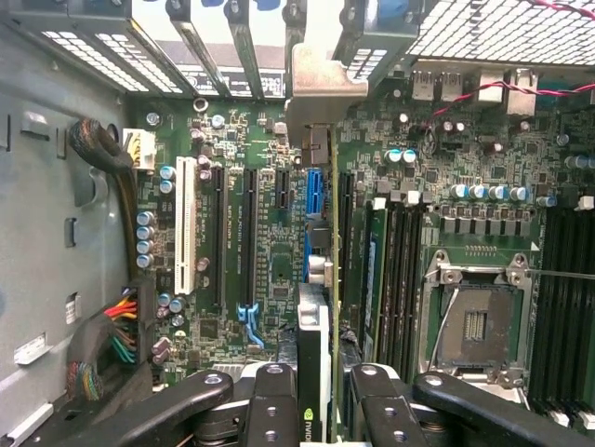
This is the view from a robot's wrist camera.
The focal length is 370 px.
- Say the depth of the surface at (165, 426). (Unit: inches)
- 3.2 in.
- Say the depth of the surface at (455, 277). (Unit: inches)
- 9.5 in.
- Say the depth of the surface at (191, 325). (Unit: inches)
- 9.7 in.
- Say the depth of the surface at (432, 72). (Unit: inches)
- 8.7 in.
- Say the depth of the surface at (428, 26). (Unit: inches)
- 6.5 in.
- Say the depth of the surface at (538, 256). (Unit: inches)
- 9.9 in.
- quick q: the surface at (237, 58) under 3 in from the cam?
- no
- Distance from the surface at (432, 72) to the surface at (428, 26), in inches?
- It's about 2.3 in.
